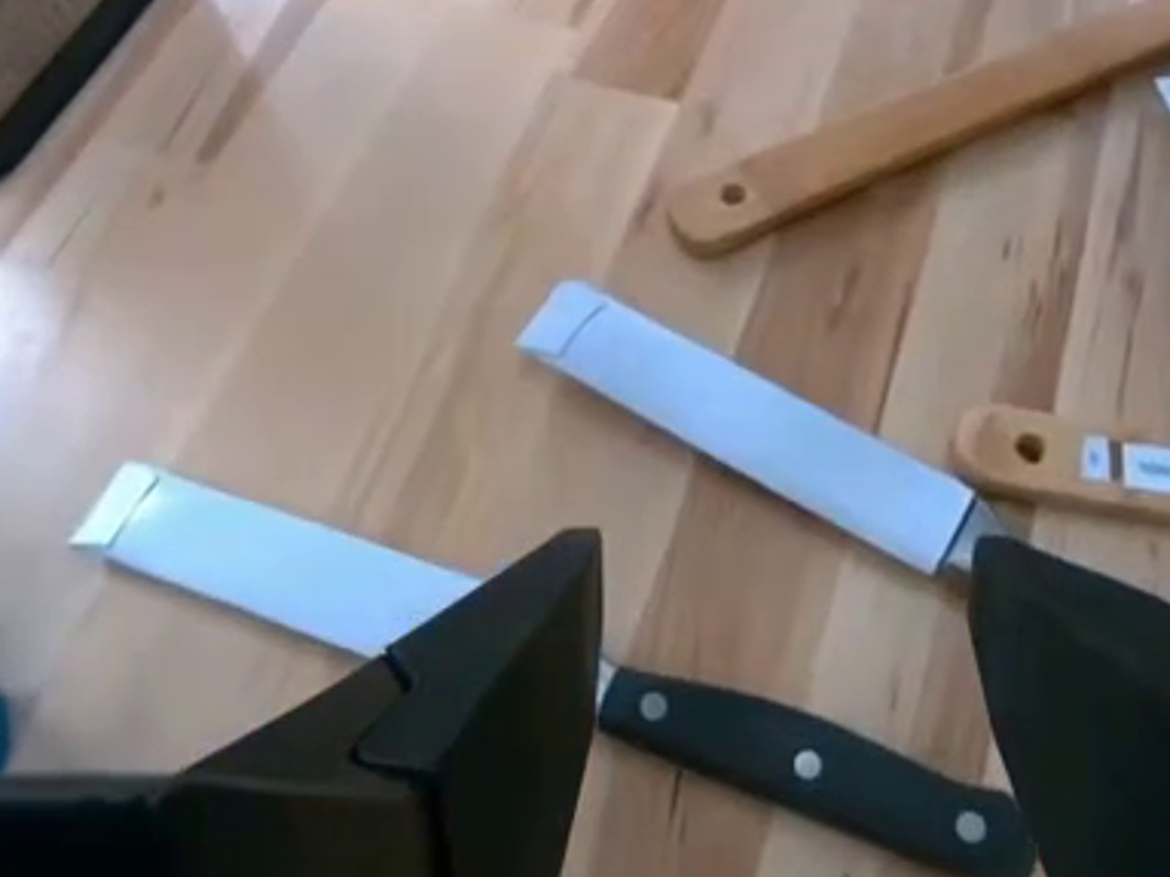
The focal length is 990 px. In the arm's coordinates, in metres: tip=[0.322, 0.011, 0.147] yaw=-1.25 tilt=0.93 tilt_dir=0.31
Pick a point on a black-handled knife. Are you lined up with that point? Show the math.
Black-handled knife: pixel (808, 768)
Going straight down, the gripper lands at: (739, 840)
Error right in the image ≈ 0.015 m
Error up in the image ≈ 0.012 m
Image right, in the arm's axes = (cos(yaw), sin(yaw)) = (cos(-1.25), sin(-1.25)) = (0.315, -0.949)
Image up, in the arm's axes = (-sin(yaw), cos(yaw)) = (0.949, 0.315)
Move = error right × image right + error up × image up = 0.015 × (0.315, -0.949) + 0.012 × (0.949, 0.315) = (0.016, -0.010) m
New position = tip + move = (0.322, 0.011) + (0.016, -0.010) = (0.338, 0.001) m
Length of the move = √(0.016² + (-0.010)²) = 0.019 m
Lined up (within 0.02 m)? 0.019 < 0.02, so yes
